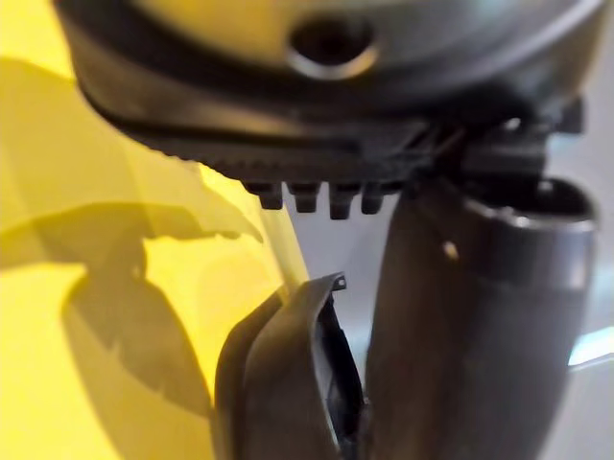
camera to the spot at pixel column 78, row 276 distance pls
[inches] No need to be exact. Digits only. 3
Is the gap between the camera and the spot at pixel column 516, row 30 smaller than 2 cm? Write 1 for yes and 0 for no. 0
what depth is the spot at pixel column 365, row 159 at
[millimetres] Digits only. 56
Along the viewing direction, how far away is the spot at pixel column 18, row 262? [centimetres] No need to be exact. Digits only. 7
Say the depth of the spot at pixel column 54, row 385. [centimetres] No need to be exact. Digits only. 7
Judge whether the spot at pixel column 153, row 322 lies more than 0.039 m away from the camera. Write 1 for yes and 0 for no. 1
